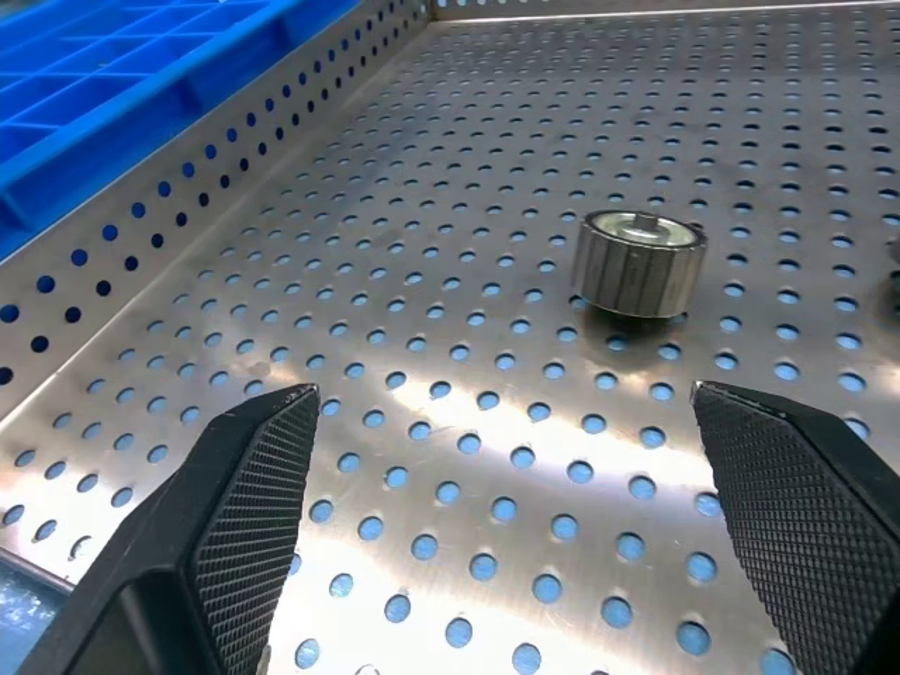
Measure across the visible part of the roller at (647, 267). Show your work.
Real size ≈ 3.8 cm
Opposite edges: (577, 247), (697, 282)
Size in the image = sqrt((697 - 577)^2 + (282 - 247)^2) = 125 px
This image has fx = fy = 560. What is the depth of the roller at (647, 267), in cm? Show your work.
Distance from the camera = focal length * real size / size in the image = 560 * 3.8 / 125 = 17.0 cm
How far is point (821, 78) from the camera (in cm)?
28.6
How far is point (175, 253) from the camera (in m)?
0.261
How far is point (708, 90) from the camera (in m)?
0.296
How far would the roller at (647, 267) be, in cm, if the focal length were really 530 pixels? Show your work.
Distance from the camera = focal length * real size / size in the image = 530 * 3.8 / 125 = 16.1 cm
